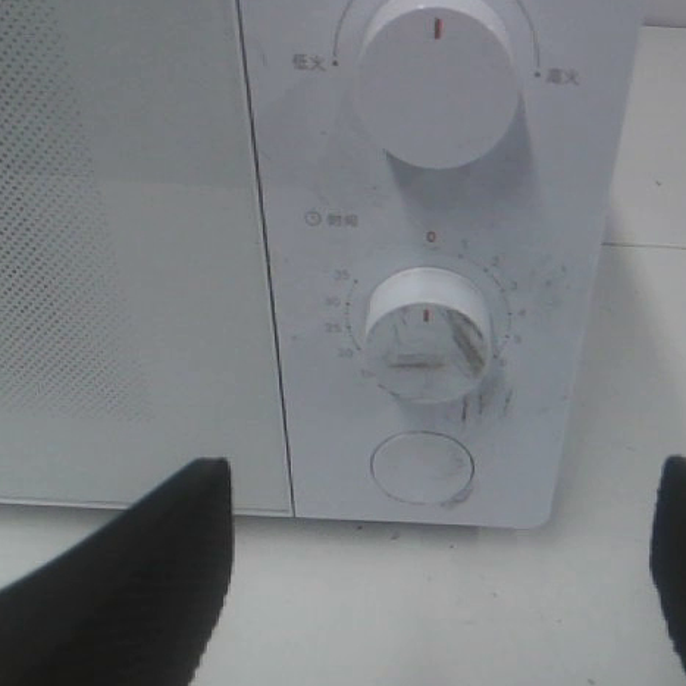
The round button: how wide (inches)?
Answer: around 1.4 inches
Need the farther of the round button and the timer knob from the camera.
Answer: the round button
